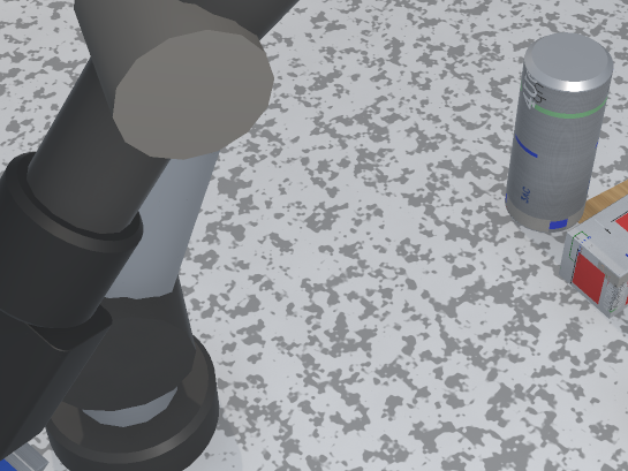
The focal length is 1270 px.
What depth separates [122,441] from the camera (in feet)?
2.30

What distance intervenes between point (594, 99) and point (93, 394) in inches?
13.29

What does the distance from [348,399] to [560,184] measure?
192 millimetres

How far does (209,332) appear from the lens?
0.79 metres

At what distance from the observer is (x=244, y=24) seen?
15.99 inches

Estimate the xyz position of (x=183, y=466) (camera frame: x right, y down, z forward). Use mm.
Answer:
(-74, 131, 723)

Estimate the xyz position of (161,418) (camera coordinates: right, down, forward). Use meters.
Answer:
(-0.085, 0.102, 0.711)

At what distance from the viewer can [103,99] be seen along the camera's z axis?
42.3 centimetres

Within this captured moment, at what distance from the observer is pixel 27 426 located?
1.604 ft

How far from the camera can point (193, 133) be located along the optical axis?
42.3 centimetres

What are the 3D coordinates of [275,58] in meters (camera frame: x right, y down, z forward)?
(-0.029, -0.135, 0.963)

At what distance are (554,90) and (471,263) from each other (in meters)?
0.14

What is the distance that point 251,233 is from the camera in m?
0.85

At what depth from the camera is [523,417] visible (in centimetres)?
74.9

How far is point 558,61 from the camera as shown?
754mm

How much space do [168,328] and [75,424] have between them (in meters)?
0.11
